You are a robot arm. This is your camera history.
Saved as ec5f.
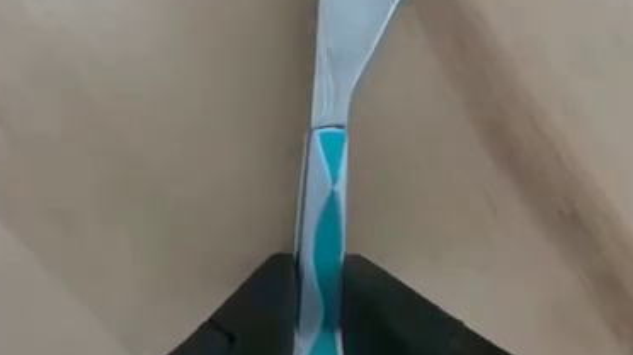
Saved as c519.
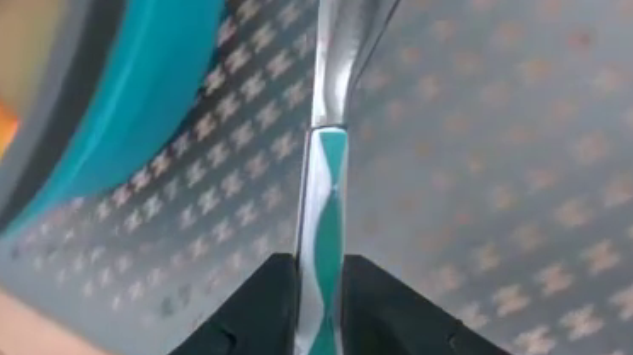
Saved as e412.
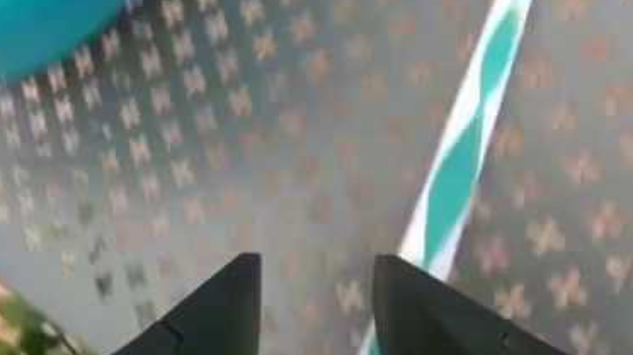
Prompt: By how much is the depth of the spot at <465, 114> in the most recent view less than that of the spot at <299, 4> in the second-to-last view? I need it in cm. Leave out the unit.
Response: 3.8

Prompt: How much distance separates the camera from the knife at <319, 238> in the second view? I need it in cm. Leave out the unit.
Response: 11.0

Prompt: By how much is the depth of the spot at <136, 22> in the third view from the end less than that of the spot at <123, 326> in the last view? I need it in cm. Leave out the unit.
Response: 5.4

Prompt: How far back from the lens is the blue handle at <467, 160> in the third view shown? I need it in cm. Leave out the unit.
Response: 12.6

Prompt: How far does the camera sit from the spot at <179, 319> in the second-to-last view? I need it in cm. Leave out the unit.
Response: 18.5

